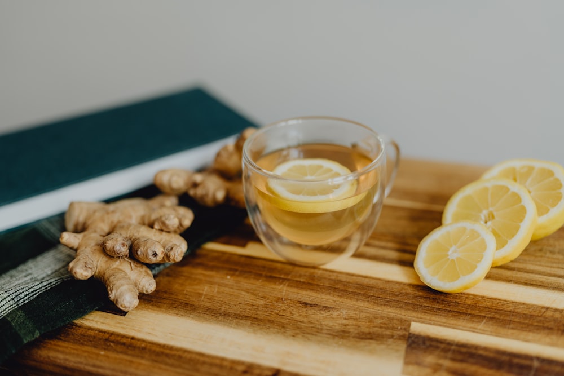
Width-wise, the ginger root @ column 124, row 243 comes in at 81 mm.
Side to side, the width of the clear glass mug is about 97 mm.
For the lemon slice @ column 497, row 213, the width is 54 mm.
